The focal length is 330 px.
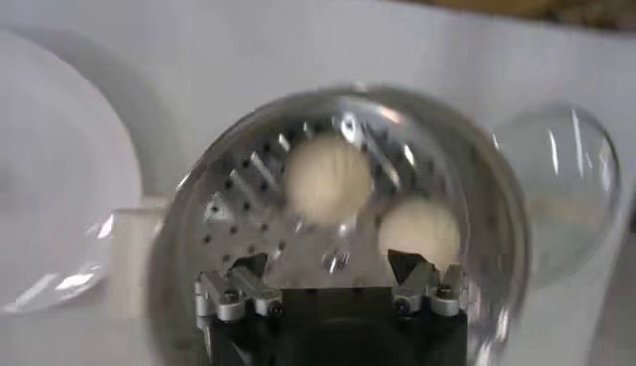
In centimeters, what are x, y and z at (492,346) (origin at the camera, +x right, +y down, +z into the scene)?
(15.0, 13.8, 28.4)

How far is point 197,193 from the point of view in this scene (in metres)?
0.268

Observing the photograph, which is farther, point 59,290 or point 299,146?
point 59,290

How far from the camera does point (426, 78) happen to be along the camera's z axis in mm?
446

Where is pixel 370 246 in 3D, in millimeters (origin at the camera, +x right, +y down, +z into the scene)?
(47, 54, 310)

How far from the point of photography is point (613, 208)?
563 mm

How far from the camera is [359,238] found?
1.009ft

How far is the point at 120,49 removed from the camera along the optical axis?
0.370 metres

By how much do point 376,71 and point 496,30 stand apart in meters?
0.182

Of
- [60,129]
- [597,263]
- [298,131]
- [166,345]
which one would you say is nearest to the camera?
[166,345]

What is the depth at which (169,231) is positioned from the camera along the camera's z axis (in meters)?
0.239

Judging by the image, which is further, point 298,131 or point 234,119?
point 234,119

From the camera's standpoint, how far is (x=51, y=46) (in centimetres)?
35.6

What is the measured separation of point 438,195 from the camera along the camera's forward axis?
29.8cm

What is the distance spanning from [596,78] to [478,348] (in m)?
0.468

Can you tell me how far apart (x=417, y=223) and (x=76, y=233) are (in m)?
0.398

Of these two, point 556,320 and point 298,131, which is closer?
point 298,131

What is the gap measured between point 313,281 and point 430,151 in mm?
160

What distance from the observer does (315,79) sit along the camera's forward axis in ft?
1.375

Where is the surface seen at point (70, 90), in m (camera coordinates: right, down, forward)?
(-0.271, -0.107, 0.351)

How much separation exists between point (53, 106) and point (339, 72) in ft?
1.094

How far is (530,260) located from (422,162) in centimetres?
12.0

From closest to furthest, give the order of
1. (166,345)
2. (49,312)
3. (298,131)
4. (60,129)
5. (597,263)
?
1. (166,345)
2. (298,131)
3. (60,129)
4. (49,312)
5. (597,263)
